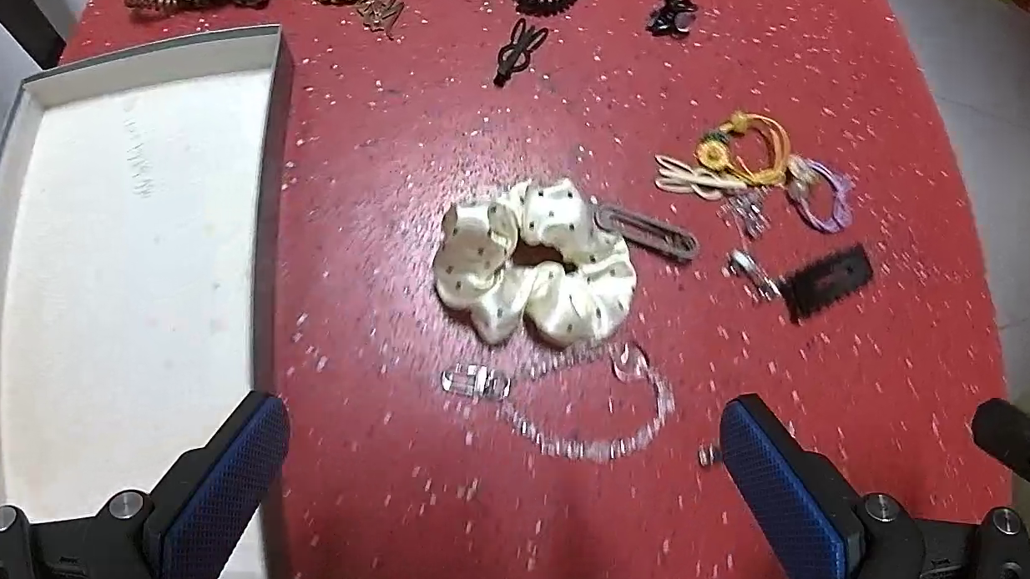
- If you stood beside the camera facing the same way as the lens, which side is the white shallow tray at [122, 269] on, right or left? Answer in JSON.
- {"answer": "left"}
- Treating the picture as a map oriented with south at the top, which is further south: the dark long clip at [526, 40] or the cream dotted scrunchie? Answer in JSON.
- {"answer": "the dark long clip"}
